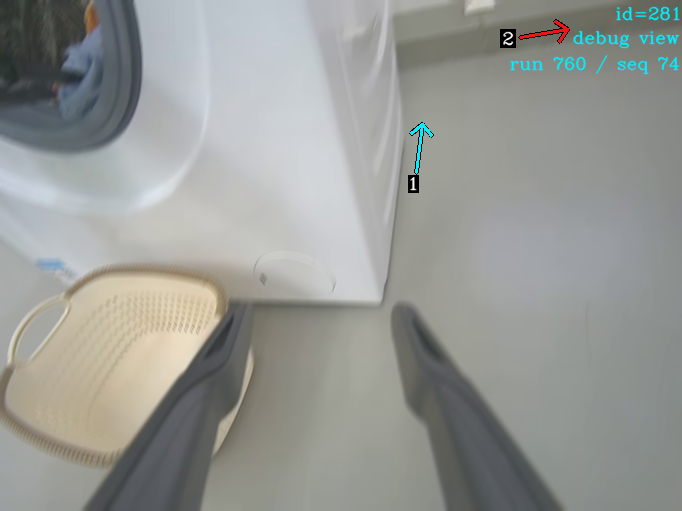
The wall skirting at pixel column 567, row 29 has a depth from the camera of thirty-two inches.
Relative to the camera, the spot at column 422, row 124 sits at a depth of thirty inches.
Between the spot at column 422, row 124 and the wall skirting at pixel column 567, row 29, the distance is sixteen inches.
